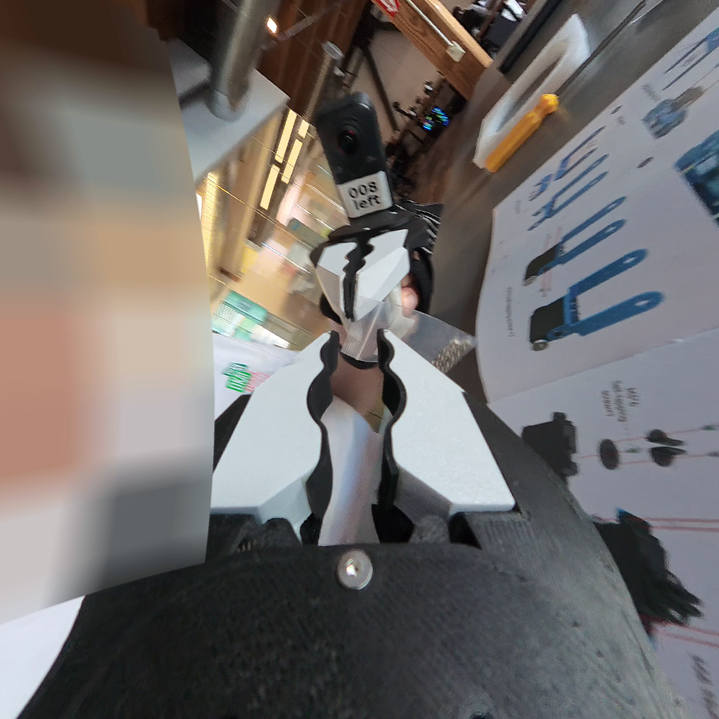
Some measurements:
Q1. For this image, determine the depth of the grey table at (459, 241).
[a] 174 millimeters [b] 315 millimeters
A1. b

Q2. How far into the scene is the bag at (428, 336), counting from the camera?
[a] 154 millimeters [b] 70 millimeters [c] 32 millimeters
A2. a

Q3. checking depth order, the sheet at (583, 272) or the point at (293, 118) nearer the camera?
[a] the point at (293, 118) [b] the sheet at (583, 272)
A3. b

